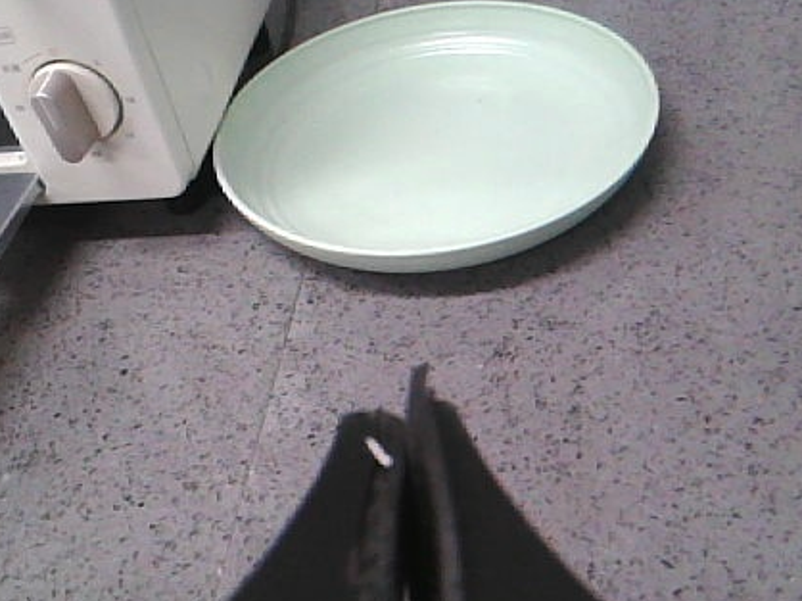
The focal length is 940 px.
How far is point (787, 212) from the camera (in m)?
0.374
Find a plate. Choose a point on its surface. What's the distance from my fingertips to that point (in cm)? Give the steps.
Where the fingertips would meet: at (407, 481), depth ≈ 11.7 cm
Plate: at (434, 137), depth ≈ 44.6 cm
Ahead = object depth - fingertip depth = 44.6 - 11.7 = 32.9 cm
Right of the fingertips ≈ 2.1 cm
Down from the fingertips ≈ -7.2 cm
Straight-line distance = √(ahead² + right² + down²) = √(32.9² + 2.1² + (-7.2)²) = 33.7 cm
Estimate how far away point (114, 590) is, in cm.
29.3
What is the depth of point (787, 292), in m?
0.341
